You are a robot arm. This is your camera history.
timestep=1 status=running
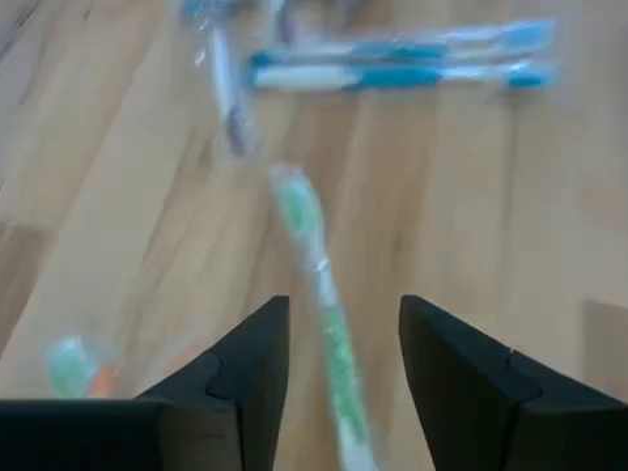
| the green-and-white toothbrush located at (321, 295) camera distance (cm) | 20.7 |
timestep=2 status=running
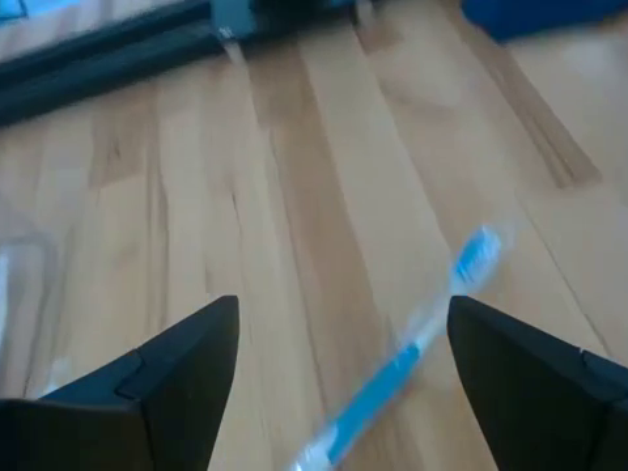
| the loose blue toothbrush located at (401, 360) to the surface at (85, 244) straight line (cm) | 21.0 |
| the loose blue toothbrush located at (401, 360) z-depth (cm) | 18.9 |
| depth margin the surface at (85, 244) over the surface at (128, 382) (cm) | 21.1 |
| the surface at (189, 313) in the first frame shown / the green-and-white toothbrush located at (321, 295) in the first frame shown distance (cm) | 6.3 |
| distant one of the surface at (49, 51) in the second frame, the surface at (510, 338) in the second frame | surface at (49, 51) in the second frame |
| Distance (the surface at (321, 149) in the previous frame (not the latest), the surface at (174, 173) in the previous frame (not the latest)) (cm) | 8.0 |
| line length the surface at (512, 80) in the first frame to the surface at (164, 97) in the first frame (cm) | 20.7 |
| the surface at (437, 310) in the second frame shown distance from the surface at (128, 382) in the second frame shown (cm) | 16.3 |
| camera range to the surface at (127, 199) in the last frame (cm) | 28.5 |
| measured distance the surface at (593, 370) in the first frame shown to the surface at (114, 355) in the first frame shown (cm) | 22.6 |
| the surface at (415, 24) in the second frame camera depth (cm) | 31.2 |
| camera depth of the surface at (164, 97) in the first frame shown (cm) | 24.2 |
